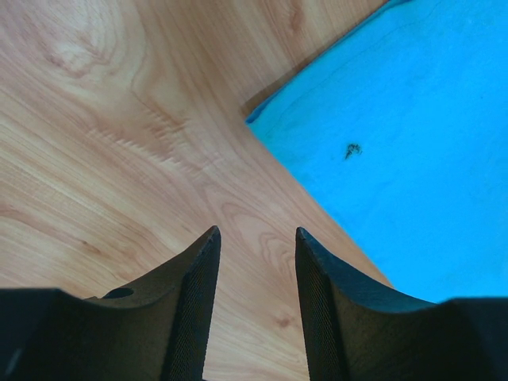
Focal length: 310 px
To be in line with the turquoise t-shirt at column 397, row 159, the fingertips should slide 10cm right.
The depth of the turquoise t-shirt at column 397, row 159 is 22cm.
